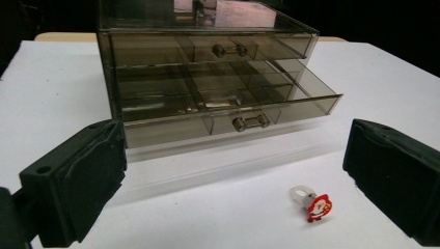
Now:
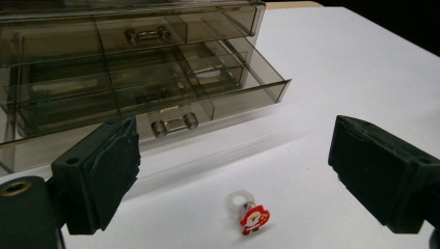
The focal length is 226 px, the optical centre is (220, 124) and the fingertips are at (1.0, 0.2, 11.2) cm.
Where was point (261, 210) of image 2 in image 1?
[326, 198]
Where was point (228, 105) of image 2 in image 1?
[288, 112]
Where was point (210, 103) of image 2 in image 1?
[276, 107]
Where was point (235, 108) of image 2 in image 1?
[291, 116]
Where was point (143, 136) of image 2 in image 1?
[222, 130]
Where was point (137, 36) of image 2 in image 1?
[223, 50]
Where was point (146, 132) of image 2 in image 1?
[226, 127]
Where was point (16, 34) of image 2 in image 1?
[124, 43]
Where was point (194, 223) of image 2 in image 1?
[264, 209]
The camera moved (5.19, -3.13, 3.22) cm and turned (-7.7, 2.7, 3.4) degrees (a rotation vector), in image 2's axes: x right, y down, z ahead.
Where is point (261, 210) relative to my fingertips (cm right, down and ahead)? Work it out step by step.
Match in image 1: (326, 198)
Lens distortion: small
Corrected for the turn = (326, 198) rotated by (7.7, -2.7, -3.4) degrees = (313, 159)
Parallax in x = 313 − 261 = 52 px
Pixels from centre = 313 − 220 = 93 px
Depth = (focal length × move right − pixels from centre × move ahead) ÷ parallax = (226 × 5.19 − 93 × 3.22) ÷ 52 = (1172.94 − 299.46) ÷ 52 = 873.48 ÷ 52 = 16.8 cm
Right of the camera = (x − centre x) × depth ÷ focal length = (261 − 220) × 16.8 ÷ 226 = 3.0 cm
Down from the camera = (y − centre y) × depth ÷ focal length = (210 − 124) × 16.8 ÷ 226 = 6.4 cm
From the fingertips = (right, down, depth) − fingertips = (3.0, 6.4, 16.8) − (1.0, 0.2, 11.2) = (2.0, 6.2, 5.6) cm
Between the fingers? no
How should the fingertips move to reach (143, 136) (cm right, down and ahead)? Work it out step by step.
Match in image 1: (222, 130)
Lens distortion: small
Corrected for the turn = (222, 130) rotated by (7.7, -2.7, -3.4) degrees = (211, 100)
Parallax in x = 211 − 143 = 68 px
Pixels from centre = 211 − 220 = -9 px
Depth = (focal length × move right − pixels from centre × move ahead) ÷ parallax = (226 × 5.19 − (-9) × 3.22) ÷ 68 = (1172.94 − (-28.98)) ÷ 68 = 1201.92 ÷ 68 = 17.7 cm
Right of the camera = (x − centre x) × depth ÷ focal length = (143 − 220) × 17.7 ÷ 226 = -6.0 cm
Down from the camera = (y − centre y) × depth ÷ focal length = (136 − 124) × 17.7 ÷ 226 = 0.9 cm
From the fingertips = (right, down, depth) − fingertips = (-6.0, 0.9, 17.7) − (1.0, 0.2, 11.2) = (-7.0, 0.7, 6.5) cm
Between the fingers? no
